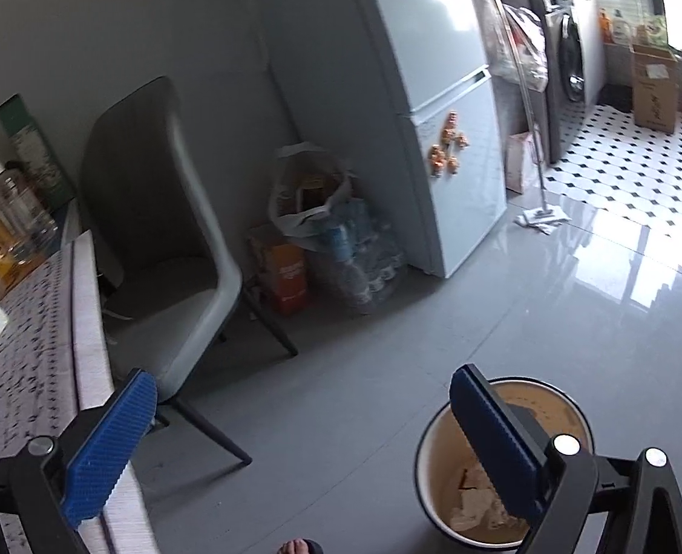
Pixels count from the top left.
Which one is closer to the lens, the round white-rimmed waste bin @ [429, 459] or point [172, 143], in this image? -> The round white-rimmed waste bin @ [429, 459].
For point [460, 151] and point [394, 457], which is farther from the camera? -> Point [460, 151].
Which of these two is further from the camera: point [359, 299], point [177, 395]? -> Point [359, 299].
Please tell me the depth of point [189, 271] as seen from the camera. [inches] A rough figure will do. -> Around 35 inches.
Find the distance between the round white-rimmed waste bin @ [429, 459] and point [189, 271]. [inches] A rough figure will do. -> Around 28 inches.
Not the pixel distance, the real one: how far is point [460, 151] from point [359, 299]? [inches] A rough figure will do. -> Around 22 inches.
